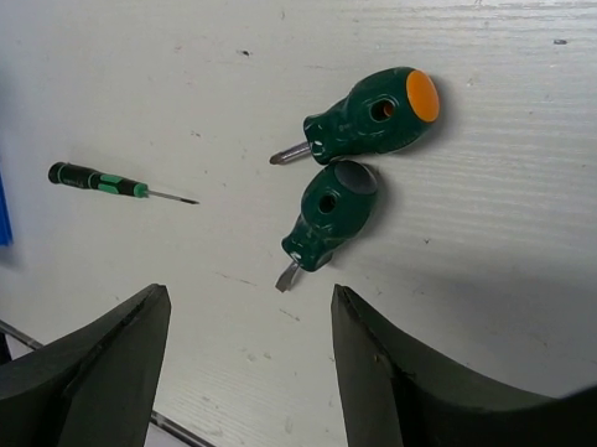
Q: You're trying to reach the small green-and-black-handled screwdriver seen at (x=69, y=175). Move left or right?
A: left
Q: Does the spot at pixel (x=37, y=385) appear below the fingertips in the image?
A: yes
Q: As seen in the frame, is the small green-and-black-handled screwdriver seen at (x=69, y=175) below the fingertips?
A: no
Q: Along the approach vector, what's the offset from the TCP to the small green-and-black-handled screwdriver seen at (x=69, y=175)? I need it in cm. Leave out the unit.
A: 19.2
